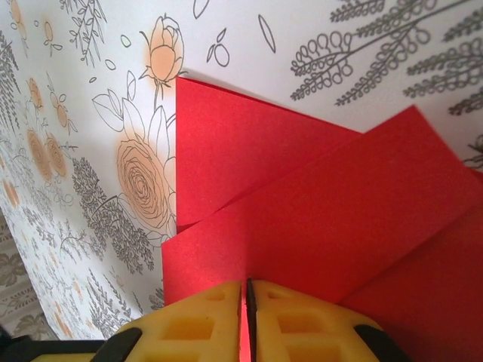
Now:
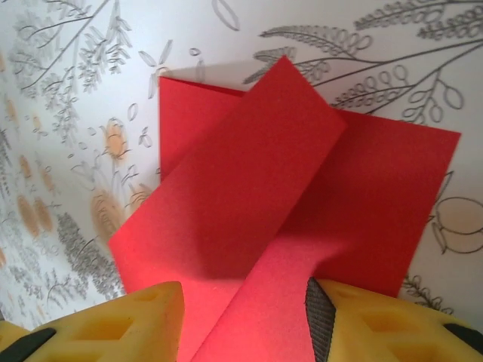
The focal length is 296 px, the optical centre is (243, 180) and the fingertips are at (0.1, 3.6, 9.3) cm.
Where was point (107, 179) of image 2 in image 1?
[144, 118]
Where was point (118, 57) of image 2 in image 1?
out of view
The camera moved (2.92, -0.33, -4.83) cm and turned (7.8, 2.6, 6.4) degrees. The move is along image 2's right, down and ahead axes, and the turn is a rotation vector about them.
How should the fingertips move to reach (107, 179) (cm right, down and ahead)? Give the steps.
Match in image 1: (144, 118)
Lens distortion: small
Without the rotation = (144, 118) rotated by (-7.8, -2.6, -6.4) degrees = (127, 170)
Shift in x = 127 - 107 = 20 px
Pixels from centre = 127 - 243 = -116 px
Depth = (focal length · move right - pixels from centre · move ahead) / shift = (296 · 2.92 - (-116) · (-4.83)) / 20 = (864.32 - 560.28) / 20 = 304.04 / 20 = 15.2 cm
Right of the camera = (x - centre x) · depth / focal length = (107 - 243) · 15.2 / 296 = -7.0 cm
Down from the camera = (y - centre y) · depth / focal length = (179 - 180) · 15.2 / 296 = -0.1 cm
From the fingertips = (right, down, depth) - fingertips = (-7.0, -0.1, 15.2) - (0.1, 3.6, 9.3) = (-7.1, -3.7, 5.9) cm
Between the fingers? no
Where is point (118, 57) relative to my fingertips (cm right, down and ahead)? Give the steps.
Match in image 1: out of view, so can't triangulate
Estimated depth ≈ 12.0 cm
Right of the camera = (x - centre x) · depth / focal length = (118 - 243) · 12.0 / 296 = -5.1 cm
Down from the camera = (y - centre y) · depth / focal length = (57 - 180) · 12.0 / 296 = -5.0 cm
From the fingertips = (right, down, depth) - fingertips = (-5.1, -5.0, 12.0) - (0.1, 3.6, 9.3) = (-5.2, -8.6, 2.7) cm
Between the fingers? no
